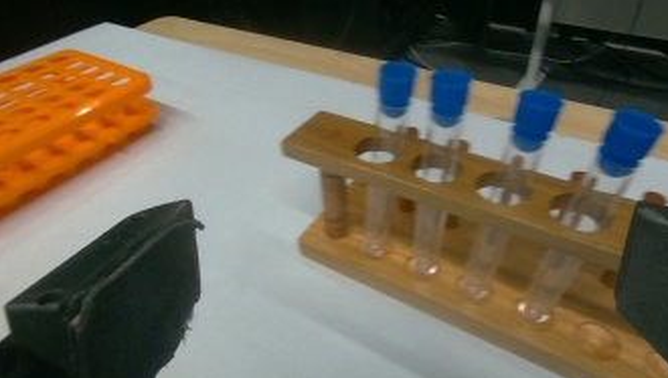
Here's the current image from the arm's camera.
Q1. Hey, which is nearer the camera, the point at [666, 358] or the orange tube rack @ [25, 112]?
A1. The point at [666, 358].

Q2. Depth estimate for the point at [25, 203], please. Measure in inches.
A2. About 13.1in.

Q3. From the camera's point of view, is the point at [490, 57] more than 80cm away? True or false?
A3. True.

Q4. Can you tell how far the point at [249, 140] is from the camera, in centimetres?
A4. About 37.6cm.

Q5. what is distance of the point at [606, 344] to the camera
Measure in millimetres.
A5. About 196mm.

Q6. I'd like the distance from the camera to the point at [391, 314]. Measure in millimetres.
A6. About 236mm.

